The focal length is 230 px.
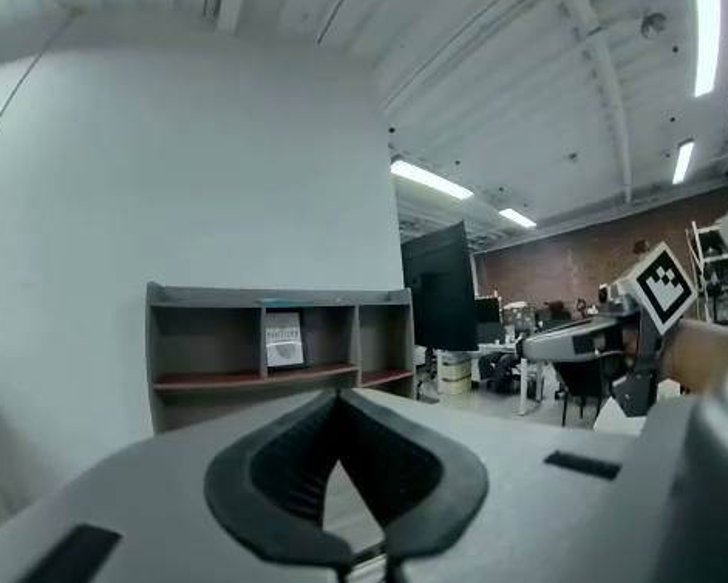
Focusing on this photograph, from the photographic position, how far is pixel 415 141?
2.196 metres

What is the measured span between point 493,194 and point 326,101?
343.2 cm

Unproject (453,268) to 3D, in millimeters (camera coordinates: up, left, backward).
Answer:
(130, -517, -1311)

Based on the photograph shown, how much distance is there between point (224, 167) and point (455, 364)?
11.354 ft

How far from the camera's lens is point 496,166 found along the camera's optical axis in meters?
2.656

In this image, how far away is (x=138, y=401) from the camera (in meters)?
0.485

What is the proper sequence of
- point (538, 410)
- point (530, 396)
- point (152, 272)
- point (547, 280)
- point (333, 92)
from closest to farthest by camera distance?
1. point (152, 272)
2. point (333, 92)
3. point (538, 410)
4. point (530, 396)
5. point (547, 280)

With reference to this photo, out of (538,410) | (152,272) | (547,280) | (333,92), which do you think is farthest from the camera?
(547,280)

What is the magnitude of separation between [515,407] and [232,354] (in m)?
3.139

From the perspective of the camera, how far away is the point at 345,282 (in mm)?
937

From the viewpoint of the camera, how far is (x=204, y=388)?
0.609 meters

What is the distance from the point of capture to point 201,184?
0.656 metres

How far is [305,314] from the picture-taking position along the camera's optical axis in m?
0.824

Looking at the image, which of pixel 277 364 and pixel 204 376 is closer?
pixel 204 376

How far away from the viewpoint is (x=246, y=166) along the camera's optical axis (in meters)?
0.748

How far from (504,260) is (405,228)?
7.480 feet

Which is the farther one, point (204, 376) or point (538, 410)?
point (538, 410)

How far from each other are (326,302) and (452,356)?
2996mm

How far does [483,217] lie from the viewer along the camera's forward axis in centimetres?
415.3

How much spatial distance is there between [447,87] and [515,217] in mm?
2690

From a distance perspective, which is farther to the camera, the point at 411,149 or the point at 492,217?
the point at 492,217

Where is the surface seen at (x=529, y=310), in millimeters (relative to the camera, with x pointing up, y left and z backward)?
(-221, -1860, -2384)

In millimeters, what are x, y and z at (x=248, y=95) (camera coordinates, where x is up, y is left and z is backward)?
(880, 495, -760)
